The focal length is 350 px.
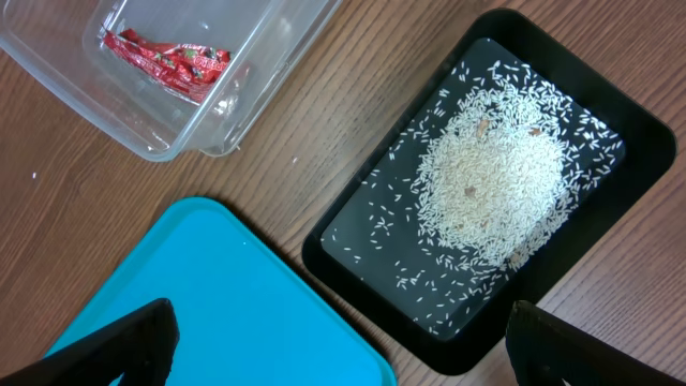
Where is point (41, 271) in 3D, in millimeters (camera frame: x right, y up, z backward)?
(-346, -93, -399)

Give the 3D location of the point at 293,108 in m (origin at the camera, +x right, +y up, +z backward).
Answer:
(-0.046, 0.080, -0.338)

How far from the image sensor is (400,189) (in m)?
0.332

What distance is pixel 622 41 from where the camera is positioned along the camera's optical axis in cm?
29.5

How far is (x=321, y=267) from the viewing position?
346 mm

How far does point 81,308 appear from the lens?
39.8cm

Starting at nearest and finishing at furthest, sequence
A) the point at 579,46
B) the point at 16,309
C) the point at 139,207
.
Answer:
the point at 579,46, the point at 139,207, the point at 16,309

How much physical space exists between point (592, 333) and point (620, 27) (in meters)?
0.279

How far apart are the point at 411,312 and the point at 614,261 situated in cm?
19.4

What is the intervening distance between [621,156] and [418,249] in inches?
7.73

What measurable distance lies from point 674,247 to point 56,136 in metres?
0.622

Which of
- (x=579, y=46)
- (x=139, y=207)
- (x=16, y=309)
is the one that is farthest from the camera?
(x=16, y=309)

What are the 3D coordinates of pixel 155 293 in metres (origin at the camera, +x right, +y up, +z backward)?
(-0.203, -0.112, -0.381)

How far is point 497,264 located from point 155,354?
1.034 ft

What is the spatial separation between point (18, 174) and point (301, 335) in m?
0.363

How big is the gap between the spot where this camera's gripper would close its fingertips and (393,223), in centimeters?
24.8

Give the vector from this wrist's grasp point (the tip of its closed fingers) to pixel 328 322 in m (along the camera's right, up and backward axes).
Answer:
(-0.012, -0.100, -0.264)

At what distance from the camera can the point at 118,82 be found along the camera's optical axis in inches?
13.35

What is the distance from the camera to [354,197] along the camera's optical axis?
339 millimetres

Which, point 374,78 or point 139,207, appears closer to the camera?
point 374,78

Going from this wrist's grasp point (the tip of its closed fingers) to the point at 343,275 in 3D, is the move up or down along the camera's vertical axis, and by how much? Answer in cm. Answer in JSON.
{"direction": "down", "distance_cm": 4.9}

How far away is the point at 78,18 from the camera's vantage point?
333mm

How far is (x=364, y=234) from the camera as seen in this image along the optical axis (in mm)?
343

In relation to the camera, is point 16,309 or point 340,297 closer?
point 340,297

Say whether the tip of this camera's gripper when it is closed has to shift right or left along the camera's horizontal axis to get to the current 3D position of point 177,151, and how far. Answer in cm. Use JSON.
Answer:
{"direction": "left", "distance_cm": 11.6}

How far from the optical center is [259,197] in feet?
1.161
